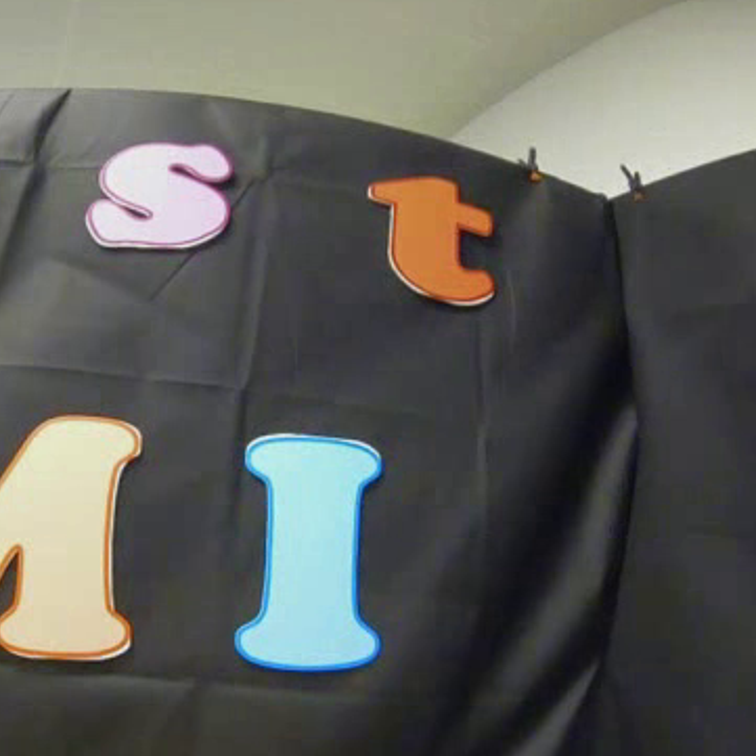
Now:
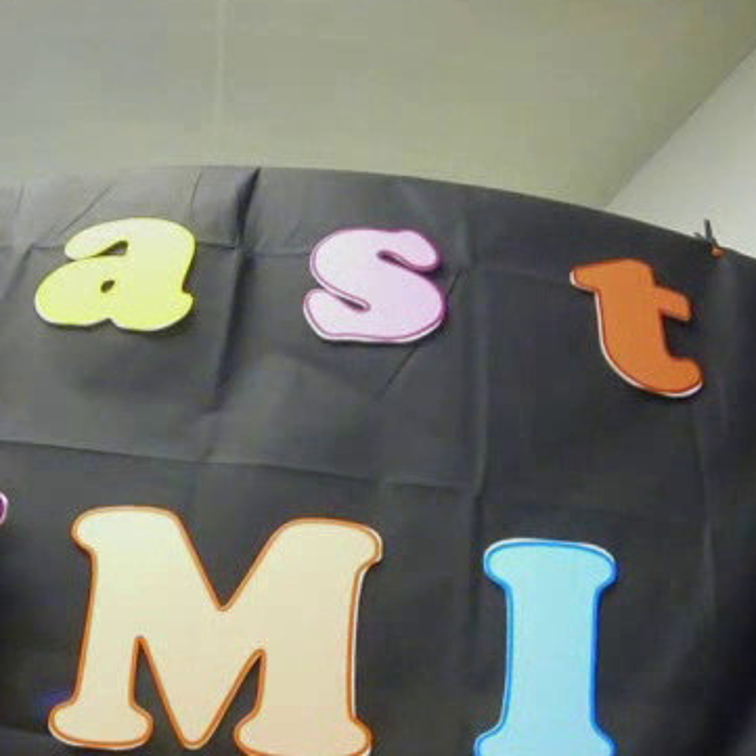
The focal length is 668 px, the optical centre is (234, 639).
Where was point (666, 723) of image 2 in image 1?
[436, 619]
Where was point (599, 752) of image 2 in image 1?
[364, 645]
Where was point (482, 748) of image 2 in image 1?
[243, 640]
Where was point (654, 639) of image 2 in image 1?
[421, 535]
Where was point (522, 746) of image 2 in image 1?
[283, 638]
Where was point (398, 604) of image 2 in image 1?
[157, 498]
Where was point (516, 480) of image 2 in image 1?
[283, 378]
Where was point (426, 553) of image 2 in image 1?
[186, 449]
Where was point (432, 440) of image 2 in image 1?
[199, 340]
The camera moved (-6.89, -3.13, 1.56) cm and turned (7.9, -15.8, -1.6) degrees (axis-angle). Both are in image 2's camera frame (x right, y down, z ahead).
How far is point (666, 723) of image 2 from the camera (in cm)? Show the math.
In image 1: (436, 619)
Lens distortion: too large to triangulate
Depth ≈ 71.9 cm
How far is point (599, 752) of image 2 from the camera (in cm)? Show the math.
In image 1: (364, 645)
Lens distortion: too large to triangulate
Depth ≈ 72.6 cm
